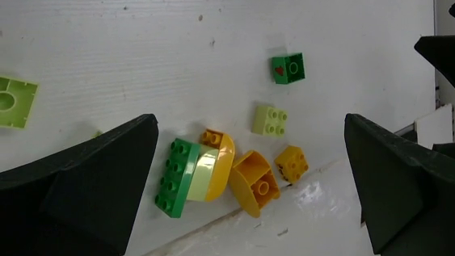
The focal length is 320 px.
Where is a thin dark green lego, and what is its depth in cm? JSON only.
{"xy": [180, 165], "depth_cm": 26.9}
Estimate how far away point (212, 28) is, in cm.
31.4
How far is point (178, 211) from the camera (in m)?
0.26
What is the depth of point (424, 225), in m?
0.08
